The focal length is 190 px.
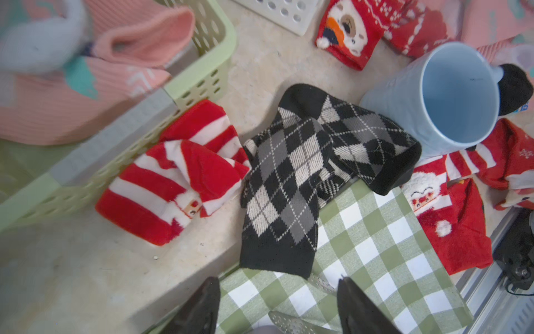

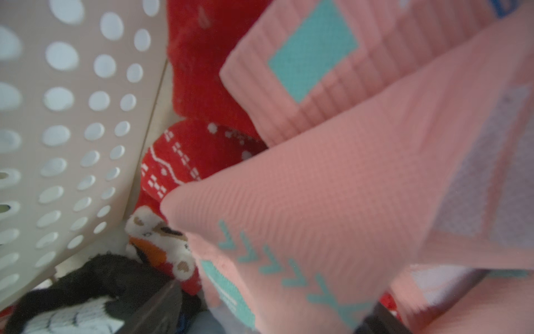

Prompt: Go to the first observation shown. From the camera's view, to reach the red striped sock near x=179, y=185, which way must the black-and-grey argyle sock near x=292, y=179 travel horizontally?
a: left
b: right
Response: a

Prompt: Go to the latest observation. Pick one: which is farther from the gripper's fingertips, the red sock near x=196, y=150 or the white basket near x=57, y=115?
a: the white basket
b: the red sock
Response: a

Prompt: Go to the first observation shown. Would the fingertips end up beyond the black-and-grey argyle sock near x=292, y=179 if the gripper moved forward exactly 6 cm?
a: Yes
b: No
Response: b

